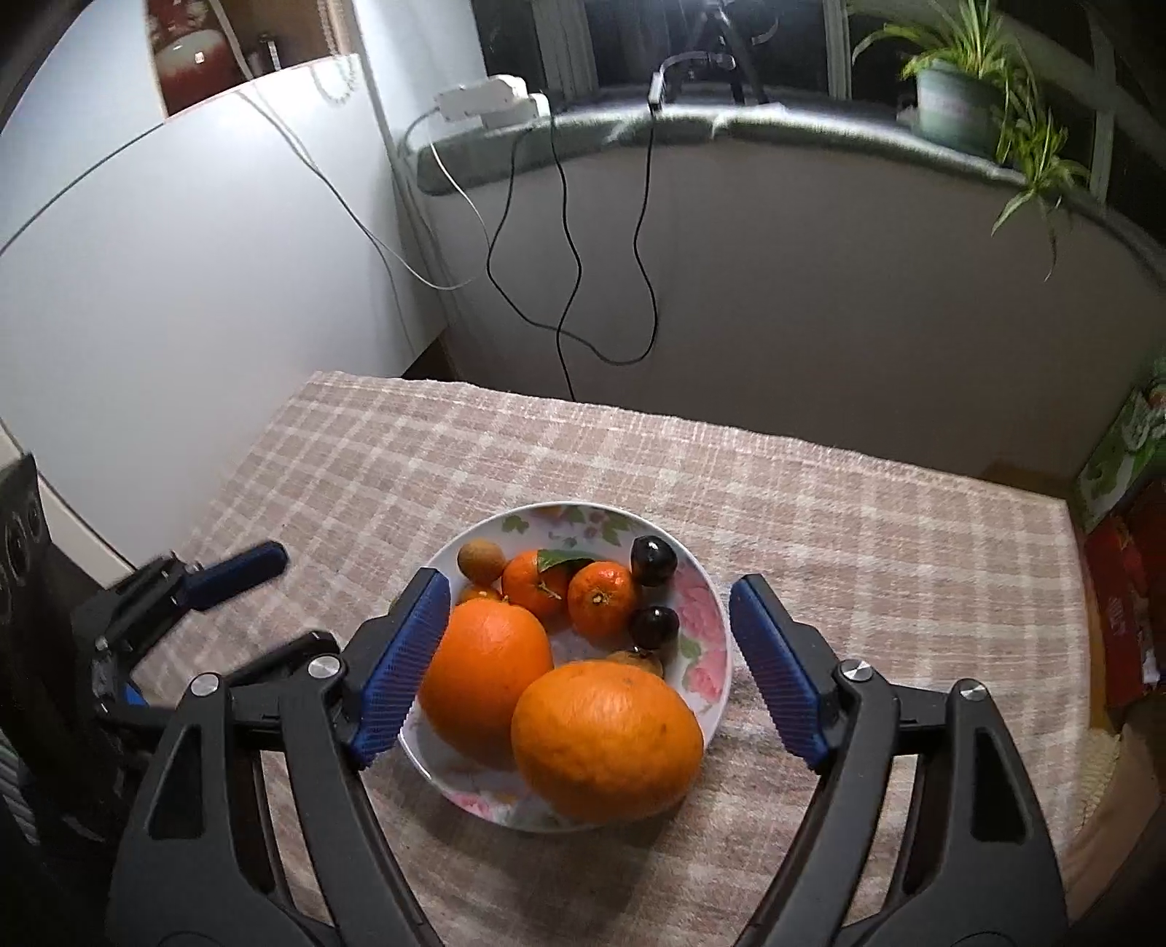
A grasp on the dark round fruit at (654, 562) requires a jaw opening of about 0.023m.
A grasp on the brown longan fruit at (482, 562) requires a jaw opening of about 0.026m.
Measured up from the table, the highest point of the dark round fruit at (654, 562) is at 0.048m.
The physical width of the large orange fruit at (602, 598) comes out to 0.036m.
